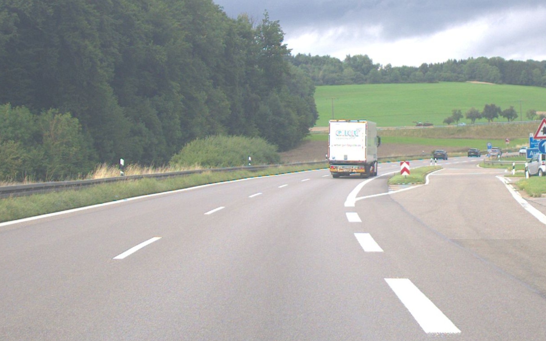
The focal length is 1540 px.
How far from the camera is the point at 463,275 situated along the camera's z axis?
19.7 metres

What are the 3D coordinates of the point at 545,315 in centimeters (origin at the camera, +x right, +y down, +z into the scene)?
(261, 138, 1477)

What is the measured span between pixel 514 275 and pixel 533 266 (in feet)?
6.33

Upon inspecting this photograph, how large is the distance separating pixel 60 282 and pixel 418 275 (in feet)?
15.0

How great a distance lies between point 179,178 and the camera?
6809 centimetres

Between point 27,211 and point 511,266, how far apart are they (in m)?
17.4

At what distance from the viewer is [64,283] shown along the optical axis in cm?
1793

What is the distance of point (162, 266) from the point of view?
821 inches

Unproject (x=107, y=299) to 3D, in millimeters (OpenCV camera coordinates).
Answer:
(-1712, 1335, 16029)

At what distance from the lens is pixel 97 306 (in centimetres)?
1542

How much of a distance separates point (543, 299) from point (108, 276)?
5484 mm

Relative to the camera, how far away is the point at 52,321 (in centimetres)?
1382

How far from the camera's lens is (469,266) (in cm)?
2151

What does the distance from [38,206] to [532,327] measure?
2517cm

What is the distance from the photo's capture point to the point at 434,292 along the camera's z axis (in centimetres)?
1719

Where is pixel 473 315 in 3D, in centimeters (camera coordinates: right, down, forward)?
(192, 138, 1479)

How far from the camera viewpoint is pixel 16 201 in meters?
36.1
